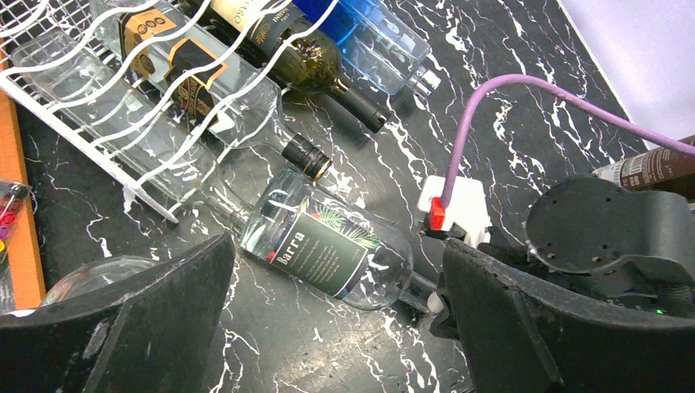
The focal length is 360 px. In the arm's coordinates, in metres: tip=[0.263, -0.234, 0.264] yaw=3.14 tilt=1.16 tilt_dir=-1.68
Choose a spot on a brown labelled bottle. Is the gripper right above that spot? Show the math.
Brown labelled bottle: pixel (660, 169)
Going straight down, the gripper lands at: (279, 276)
Offset right in the picture ≈ 0.392 m
Offset up in the picture ≈ 0.112 m
Picture right, in the arm's axes = (cos(yaw), sin(yaw)) = (cos(3.14), sin(3.14)) = (-1.000, 0.002)
Picture up, in the arm's axes = (-sin(yaw), cos(yaw)) = (-0.002, -1.000)
Move = offset right * picture right + offset up * picture up = 0.392 * (-1.000, 0.002) + 0.112 * (-0.002, -1.000) = (-0.392, -0.111) m
Goal = tip + move = (0.263, -0.234) + (-0.392, -0.111) = (-0.129, -0.345) m
Length of the move = sqrt((-0.392)^2 + (-0.111)^2) = 0.407 m
Lined up (within 0.02 m)? 0.407 >= 0.02, so no
